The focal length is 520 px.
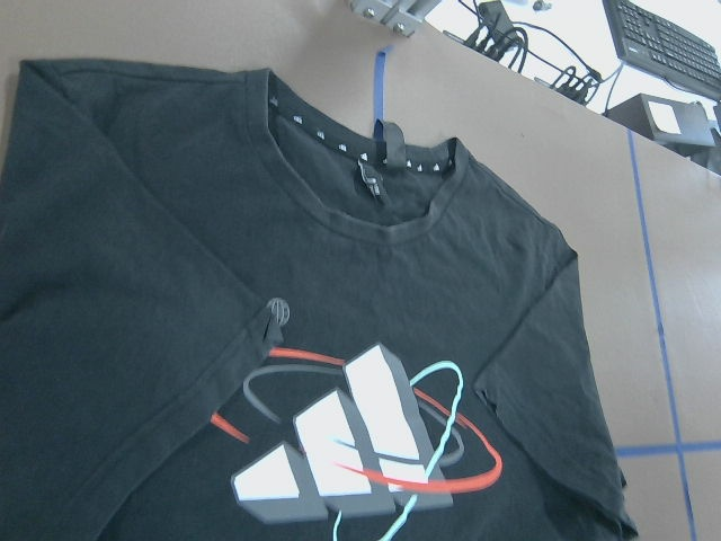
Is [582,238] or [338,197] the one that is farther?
[582,238]

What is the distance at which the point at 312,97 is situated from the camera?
0.410 meters

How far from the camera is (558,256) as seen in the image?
20.66 inches

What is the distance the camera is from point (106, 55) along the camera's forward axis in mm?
327

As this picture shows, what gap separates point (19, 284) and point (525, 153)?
0.463m

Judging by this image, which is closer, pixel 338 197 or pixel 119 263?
pixel 119 263

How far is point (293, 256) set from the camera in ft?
1.191

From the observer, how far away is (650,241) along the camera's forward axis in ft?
2.117

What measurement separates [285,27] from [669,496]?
0.582 meters

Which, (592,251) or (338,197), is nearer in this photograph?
(338,197)

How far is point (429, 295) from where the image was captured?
16.64 inches

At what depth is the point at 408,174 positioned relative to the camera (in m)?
0.437

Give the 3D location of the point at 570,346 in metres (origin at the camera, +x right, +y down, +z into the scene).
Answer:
(0.196, 0.068, 0.491)

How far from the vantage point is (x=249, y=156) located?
36.1cm

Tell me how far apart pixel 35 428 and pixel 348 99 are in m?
0.316

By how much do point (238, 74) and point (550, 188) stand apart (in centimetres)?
34.7

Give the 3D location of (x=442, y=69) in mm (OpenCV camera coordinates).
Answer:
(78, -196, 502)

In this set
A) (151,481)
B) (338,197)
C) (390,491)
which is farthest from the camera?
(338,197)

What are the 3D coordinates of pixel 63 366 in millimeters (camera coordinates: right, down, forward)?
(-155, 49, 273)

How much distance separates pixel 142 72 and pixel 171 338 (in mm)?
172

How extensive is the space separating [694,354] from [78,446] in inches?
26.10

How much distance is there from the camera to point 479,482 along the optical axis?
15.91 inches

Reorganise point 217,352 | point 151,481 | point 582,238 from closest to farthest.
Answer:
point 151,481 → point 217,352 → point 582,238
